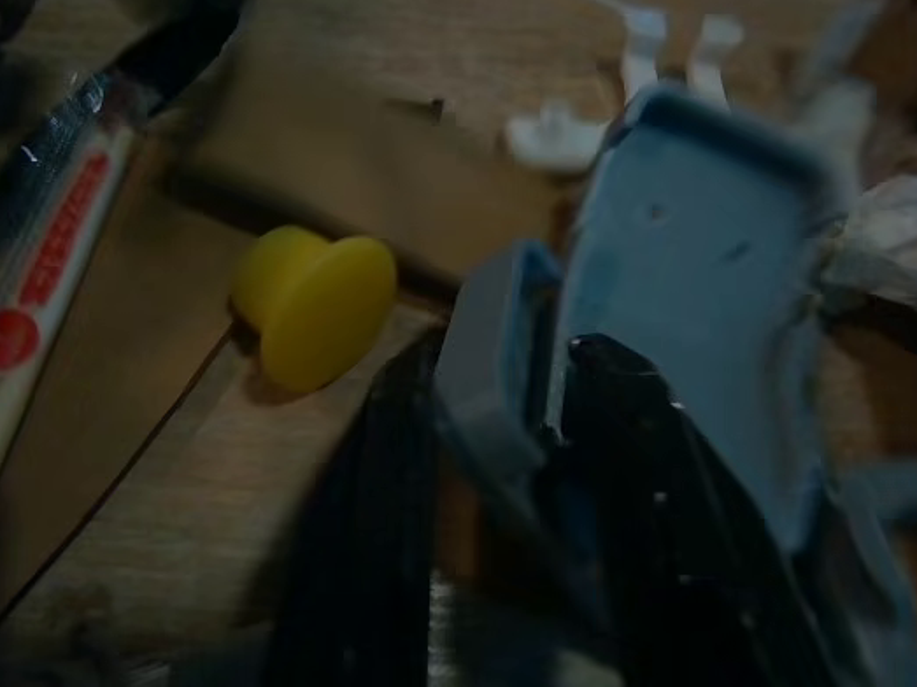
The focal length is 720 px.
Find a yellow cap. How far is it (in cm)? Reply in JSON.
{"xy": [316, 297], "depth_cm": 11.8}
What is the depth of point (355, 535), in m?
0.069
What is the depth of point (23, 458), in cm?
11.5
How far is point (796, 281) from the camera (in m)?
0.142
